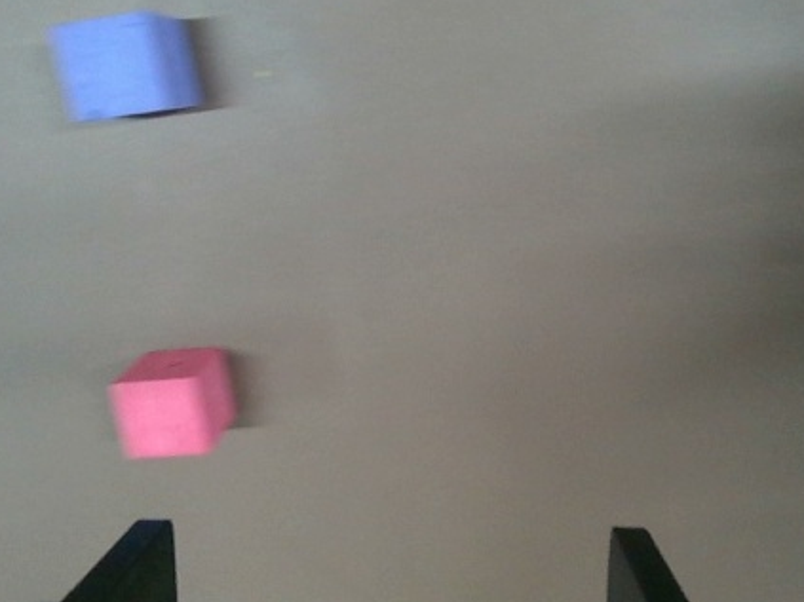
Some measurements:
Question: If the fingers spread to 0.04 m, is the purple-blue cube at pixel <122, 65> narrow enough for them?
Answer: nope

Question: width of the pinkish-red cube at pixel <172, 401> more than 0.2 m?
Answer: nope

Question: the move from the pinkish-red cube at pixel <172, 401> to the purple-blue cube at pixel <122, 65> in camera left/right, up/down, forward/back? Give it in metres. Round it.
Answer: left by 0.01 m, up by 0.22 m and back by 0.06 m

